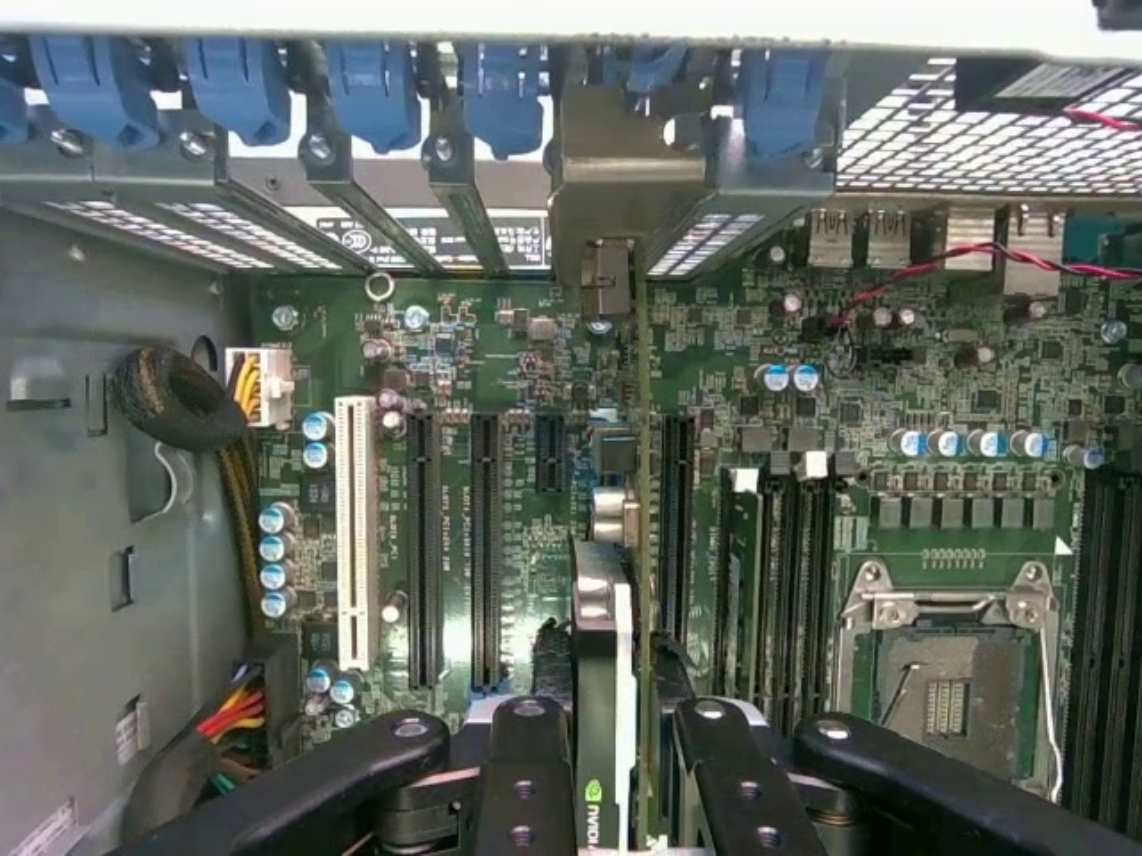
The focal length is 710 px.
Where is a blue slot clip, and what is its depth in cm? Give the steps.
Pixel: (375, 90)
Opposite edges: (334, 100), (415, 87)
Size in pixels = √((415 - 334)² + (100 - 87)²) = 82 px
Real size ≈ 1.2 cm
Distance from the camera = focal length × real size / size in pixels = 710 × 1.2 / 82 = 10.4 cm
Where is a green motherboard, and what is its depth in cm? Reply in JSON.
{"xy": [841, 448], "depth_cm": 23.1}
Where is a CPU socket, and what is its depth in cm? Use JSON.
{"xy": [948, 669], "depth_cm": 23.6}
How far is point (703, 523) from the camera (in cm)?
23.1
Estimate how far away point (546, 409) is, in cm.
22.8
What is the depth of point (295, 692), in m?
0.224
